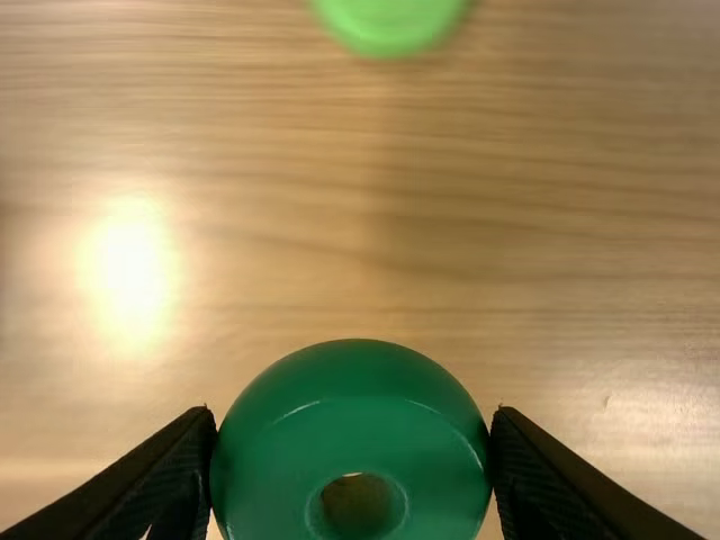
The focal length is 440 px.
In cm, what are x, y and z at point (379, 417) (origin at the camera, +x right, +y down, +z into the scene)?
(0.5, 2.5, 7.6)

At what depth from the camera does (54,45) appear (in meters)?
0.146

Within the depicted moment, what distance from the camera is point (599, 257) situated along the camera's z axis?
0.181 meters

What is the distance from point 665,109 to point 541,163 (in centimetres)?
5.0

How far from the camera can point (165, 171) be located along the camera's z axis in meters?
0.161

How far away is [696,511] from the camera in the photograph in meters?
0.229

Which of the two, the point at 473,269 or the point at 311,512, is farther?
the point at 473,269

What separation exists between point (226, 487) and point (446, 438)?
1.61 inches

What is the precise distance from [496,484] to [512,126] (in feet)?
0.413

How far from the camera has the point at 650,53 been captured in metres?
0.158

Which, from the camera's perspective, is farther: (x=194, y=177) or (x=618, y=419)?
(x=618, y=419)

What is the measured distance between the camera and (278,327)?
0.183 meters

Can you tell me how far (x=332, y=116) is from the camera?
15.8cm

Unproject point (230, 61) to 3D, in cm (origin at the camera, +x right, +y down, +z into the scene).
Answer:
(-4.3, -7.3, 15.1)

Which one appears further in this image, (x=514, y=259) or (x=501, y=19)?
(x=514, y=259)

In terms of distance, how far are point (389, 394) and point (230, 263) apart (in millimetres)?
114

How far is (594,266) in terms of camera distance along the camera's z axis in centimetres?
18.2
